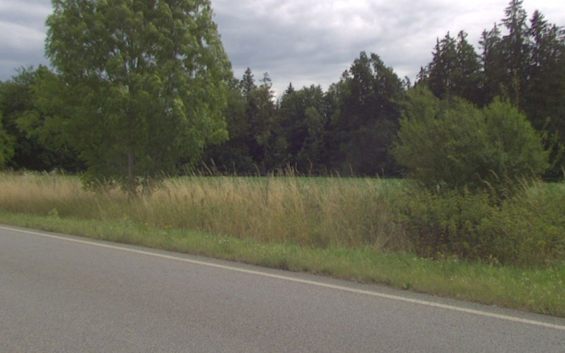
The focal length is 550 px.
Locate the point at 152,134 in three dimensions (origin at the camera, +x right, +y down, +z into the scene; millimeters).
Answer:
(-4273, -1344, 18080)

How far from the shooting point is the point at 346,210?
39.6 ft

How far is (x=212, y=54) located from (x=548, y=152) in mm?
11306

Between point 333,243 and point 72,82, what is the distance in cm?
1331

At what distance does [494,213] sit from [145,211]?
9.57 m

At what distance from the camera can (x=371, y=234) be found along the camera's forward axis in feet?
36.1

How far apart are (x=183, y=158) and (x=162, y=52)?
11.9 ft

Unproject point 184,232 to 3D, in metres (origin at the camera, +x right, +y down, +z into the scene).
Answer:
(-2.28, 1.26, 12.91)

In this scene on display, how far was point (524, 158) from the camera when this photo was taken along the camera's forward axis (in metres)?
10.1

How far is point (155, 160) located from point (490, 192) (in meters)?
12.6

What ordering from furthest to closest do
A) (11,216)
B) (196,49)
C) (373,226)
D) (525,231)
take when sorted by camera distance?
(196,49) → (11,216) → (373,226) → (525,231)

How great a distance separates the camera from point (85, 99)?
21149 millimetres

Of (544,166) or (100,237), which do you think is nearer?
(544,166)

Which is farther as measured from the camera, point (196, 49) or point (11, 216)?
point (196, 49)

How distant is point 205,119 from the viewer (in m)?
17.8

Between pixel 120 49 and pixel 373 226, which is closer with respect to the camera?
pixel 373 226

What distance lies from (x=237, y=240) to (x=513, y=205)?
17.3ft

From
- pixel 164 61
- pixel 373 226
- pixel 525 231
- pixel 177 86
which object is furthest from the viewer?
pixel 164 61

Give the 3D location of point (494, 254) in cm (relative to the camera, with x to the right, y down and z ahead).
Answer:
(334, 119, 877)

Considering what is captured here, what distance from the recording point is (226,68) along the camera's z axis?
19.4 m

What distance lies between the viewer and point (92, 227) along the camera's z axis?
1353cm

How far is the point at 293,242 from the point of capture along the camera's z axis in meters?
10.9

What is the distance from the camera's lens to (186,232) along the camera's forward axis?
1191 cm
